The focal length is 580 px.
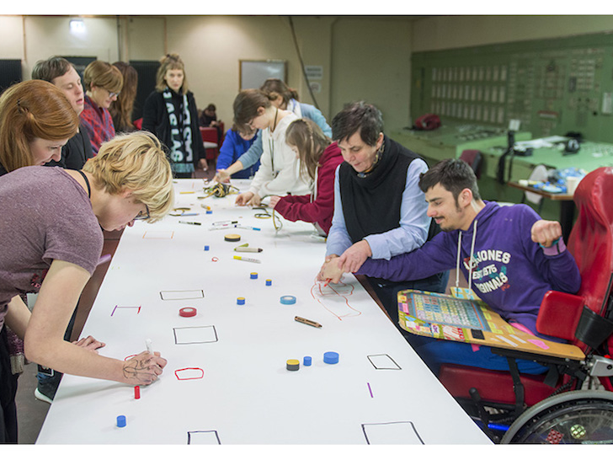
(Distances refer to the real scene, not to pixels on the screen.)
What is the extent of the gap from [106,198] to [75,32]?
832 cm

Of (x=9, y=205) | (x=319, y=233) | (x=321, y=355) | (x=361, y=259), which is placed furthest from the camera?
(x=319, y=233)

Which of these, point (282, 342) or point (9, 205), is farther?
point (282, 342)

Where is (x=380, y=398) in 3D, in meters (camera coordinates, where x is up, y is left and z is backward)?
(-0.42, -0.19, -1.46)

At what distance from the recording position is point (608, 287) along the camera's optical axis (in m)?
1.71

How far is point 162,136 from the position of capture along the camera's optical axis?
500 cm

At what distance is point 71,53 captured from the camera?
8.62 m

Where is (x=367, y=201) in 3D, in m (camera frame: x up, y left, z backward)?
(0.12, -0.26, -2.43)

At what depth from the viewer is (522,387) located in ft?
6.01

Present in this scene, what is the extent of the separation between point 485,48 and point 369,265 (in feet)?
21.4

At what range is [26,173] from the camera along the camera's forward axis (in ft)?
4.34

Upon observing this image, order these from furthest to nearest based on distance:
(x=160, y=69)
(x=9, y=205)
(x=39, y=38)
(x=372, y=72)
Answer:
(x=372, y=72) → (x=39, y=38) → (x=160, y=69) → (x=9, y=205)

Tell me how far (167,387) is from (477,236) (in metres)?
1.24

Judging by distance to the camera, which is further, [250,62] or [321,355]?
[250,62]

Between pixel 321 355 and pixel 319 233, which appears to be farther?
pixel 319 233

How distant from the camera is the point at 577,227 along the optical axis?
2.08m

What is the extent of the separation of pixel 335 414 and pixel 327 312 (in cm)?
65

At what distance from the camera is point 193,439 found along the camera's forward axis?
128 centimetres

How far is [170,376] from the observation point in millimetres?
1539

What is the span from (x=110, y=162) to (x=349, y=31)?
9.27 m

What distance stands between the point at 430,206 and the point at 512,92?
577 cm

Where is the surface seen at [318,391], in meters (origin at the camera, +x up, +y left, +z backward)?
(-0.42, -0.03, -1.49)

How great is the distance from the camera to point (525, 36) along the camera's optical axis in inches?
270
